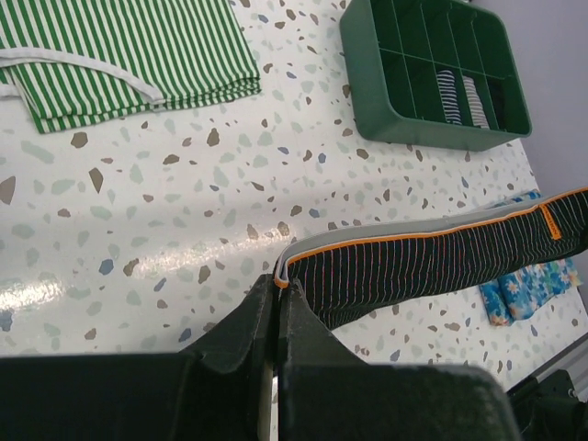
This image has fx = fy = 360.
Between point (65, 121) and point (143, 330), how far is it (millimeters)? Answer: ~225 millimeters.
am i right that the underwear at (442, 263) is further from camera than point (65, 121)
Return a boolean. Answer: False
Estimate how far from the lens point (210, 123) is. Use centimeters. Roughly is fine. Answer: ~43 centimeters.
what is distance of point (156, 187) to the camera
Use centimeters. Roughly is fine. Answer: ~39 centimeters.
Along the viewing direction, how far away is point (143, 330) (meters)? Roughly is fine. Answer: ~0.35 meters.
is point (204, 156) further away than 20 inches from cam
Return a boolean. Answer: False
